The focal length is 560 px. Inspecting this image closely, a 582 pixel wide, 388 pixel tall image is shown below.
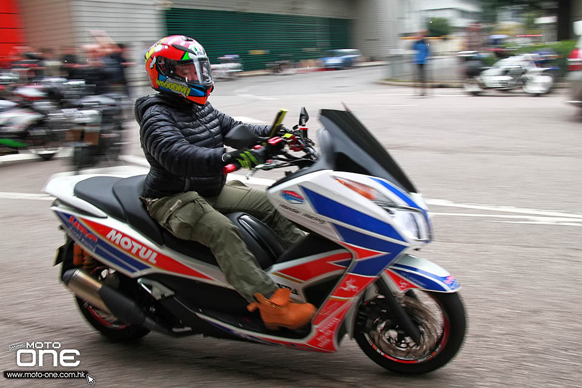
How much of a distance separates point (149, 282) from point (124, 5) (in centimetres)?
2394

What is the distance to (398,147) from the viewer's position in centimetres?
969

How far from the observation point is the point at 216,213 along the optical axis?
3.08m

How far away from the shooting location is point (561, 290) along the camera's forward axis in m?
3.99

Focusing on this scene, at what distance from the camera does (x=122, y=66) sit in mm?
12422

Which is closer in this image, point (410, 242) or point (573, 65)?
point (410, 242)

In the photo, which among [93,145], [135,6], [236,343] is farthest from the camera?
[135,6]

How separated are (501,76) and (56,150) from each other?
40.6 feet

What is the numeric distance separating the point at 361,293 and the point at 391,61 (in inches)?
912

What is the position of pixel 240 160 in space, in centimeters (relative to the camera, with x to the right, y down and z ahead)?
(-25, -16, 276)

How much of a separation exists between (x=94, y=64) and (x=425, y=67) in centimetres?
1070

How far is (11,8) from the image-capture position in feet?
75.2

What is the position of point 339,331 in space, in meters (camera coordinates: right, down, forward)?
(0.25, 0.71, 2.92)

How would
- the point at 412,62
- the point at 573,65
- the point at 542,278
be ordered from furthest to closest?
the point at 412,62, the point at 573,65, the point at 542,278

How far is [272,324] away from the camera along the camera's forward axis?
3.00 meters

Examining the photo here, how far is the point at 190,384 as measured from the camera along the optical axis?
306 centimetres

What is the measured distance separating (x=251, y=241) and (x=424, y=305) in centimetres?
98

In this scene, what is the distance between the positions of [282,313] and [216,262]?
480 millimetres

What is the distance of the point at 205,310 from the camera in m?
3.19

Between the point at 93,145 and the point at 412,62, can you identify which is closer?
the point at 93,145

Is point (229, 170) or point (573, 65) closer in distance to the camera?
point (229, 170)

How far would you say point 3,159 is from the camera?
1023 centimetres

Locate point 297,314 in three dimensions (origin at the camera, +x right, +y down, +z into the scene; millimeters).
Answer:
(33, 625, 2932)
